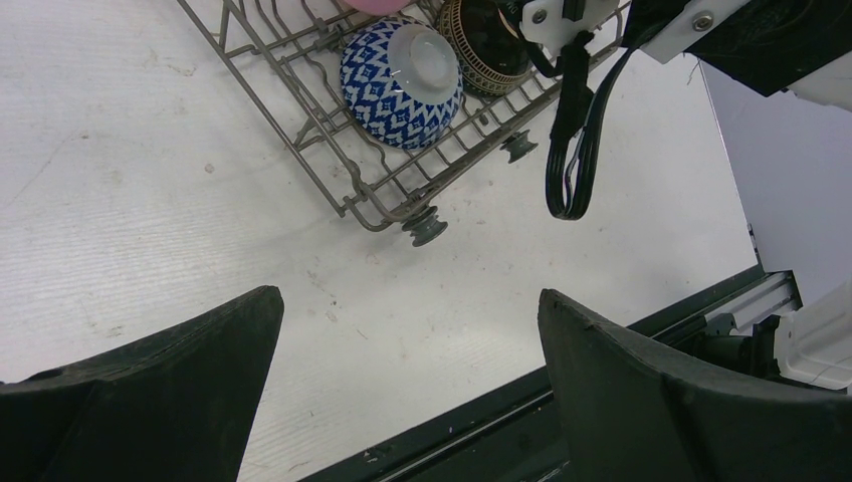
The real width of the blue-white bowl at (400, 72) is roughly 4 inches.
